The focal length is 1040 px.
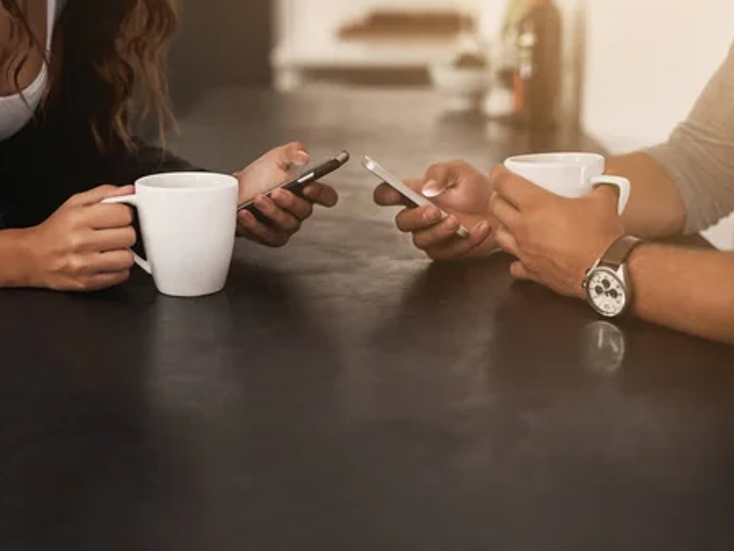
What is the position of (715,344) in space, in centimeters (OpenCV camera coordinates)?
(27, 5, 81)

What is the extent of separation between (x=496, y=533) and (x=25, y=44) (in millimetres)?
980

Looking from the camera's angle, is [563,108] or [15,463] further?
[563,108]

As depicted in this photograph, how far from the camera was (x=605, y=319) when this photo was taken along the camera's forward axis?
0.88 metres

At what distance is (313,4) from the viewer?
4.28 metres

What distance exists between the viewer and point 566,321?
2.87ft

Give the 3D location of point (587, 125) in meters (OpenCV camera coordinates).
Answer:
(0.46, -0.31, 2.18)

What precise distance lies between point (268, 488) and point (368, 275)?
0.49m

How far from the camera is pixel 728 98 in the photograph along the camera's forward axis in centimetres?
128

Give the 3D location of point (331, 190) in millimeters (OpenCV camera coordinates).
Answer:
(-40, -95, 1160)

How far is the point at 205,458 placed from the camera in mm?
587

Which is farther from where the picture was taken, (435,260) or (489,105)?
(489,105)

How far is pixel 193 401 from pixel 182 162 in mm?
759

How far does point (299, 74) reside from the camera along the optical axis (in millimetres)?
3856

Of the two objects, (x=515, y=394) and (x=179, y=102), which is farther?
(x=179, y=102)

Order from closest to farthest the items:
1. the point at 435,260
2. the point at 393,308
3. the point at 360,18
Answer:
the point at 393,308
the point at 435,260
the point at 360,18

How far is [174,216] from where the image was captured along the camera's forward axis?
35.7 inches

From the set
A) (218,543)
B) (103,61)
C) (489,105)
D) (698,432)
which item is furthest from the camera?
(489,105)

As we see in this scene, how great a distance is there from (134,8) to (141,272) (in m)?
0.52

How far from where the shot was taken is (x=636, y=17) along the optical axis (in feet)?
6.42

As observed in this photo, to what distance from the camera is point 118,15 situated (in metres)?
1.39

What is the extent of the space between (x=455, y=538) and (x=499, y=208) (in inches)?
20.6

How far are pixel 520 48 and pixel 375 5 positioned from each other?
7.84 feet
